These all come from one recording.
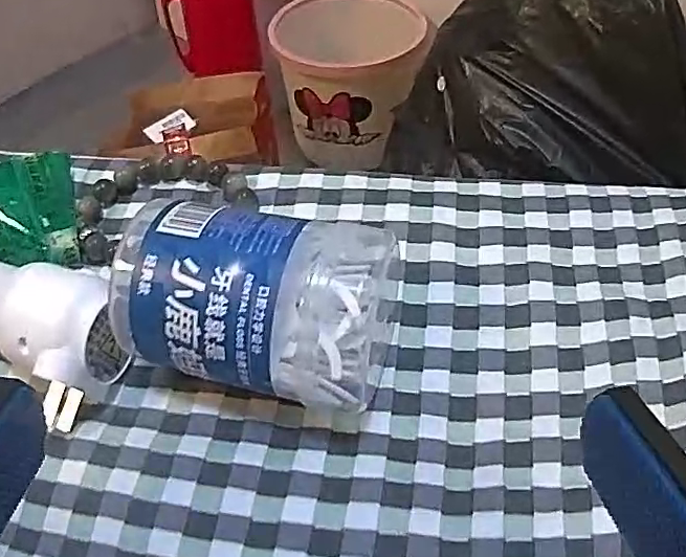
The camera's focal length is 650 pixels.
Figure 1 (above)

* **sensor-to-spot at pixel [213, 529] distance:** 19.6 centimetres
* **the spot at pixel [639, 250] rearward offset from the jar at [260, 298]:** 6.3 centimetres
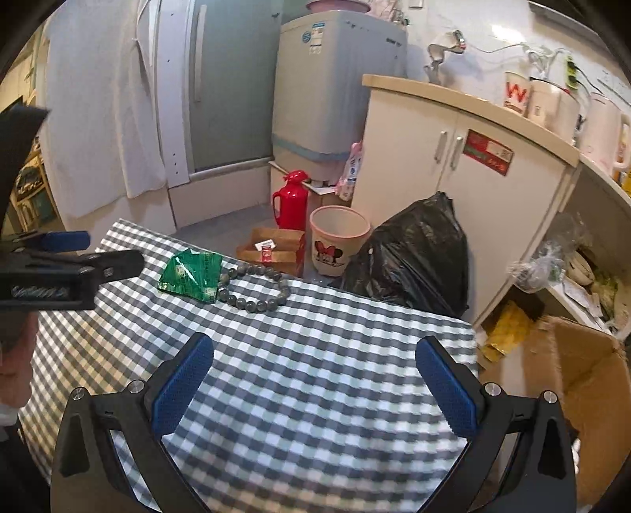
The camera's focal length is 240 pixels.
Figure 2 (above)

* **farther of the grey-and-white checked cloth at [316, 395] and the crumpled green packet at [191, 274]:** The crumpled green packet
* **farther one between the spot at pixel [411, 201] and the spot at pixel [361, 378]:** The spot at pixel [411, 201]
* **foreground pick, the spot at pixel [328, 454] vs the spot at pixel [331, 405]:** The spot at pixel [328, 454]
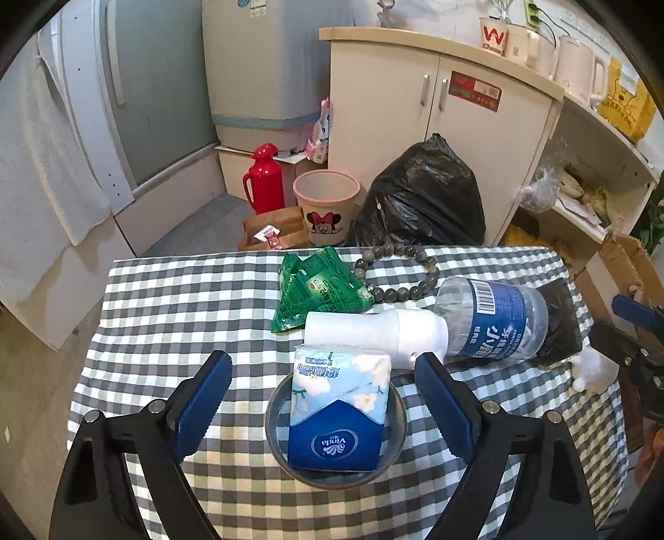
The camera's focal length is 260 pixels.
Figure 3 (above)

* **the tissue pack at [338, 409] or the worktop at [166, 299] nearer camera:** The tissue pack
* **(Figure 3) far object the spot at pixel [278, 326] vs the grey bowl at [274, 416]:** The spot at pixel [278, 326]
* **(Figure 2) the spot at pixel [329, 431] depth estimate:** 16.1 centimetres
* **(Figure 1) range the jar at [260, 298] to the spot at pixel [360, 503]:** 7.4 centimetres
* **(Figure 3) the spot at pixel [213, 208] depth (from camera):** 115.4 centimetres
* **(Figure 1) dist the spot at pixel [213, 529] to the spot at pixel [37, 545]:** 6.2 centimetres
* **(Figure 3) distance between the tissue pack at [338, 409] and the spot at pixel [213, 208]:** 125.3 centimetres
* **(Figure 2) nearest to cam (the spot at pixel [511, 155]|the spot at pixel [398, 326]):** The spot at pixel [398, 326]
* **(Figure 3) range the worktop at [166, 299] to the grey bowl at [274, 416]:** 14.4 centimetres
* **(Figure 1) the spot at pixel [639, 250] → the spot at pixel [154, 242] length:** 19.3 centimetres
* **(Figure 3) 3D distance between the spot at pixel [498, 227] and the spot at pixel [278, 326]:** 81.7 centimetres
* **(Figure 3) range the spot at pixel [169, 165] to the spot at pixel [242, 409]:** 114.0 centimetres
